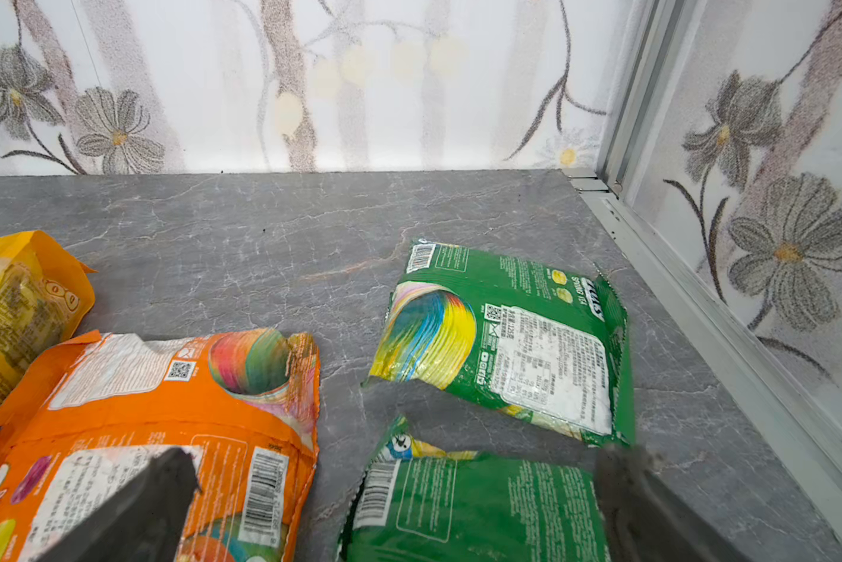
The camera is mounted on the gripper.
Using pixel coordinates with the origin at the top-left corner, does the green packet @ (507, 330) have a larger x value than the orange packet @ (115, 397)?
Yes
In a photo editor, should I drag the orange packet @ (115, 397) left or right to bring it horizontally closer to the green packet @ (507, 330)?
Right
